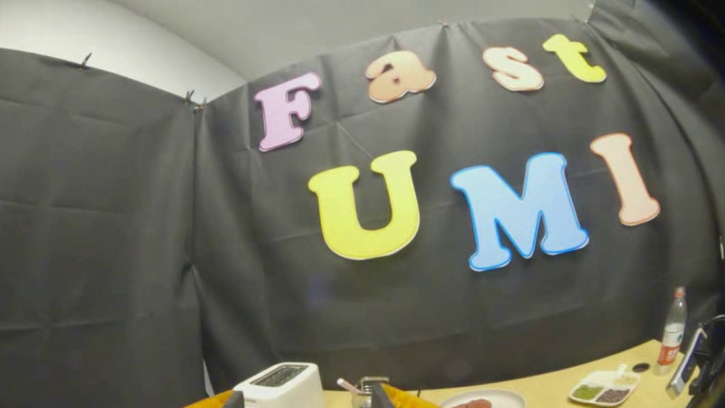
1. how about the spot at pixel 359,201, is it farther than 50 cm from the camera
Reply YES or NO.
YES
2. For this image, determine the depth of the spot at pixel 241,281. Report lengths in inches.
38.3
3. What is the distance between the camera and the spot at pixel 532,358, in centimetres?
66.5
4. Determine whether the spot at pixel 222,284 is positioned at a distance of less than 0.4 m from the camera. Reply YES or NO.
NO
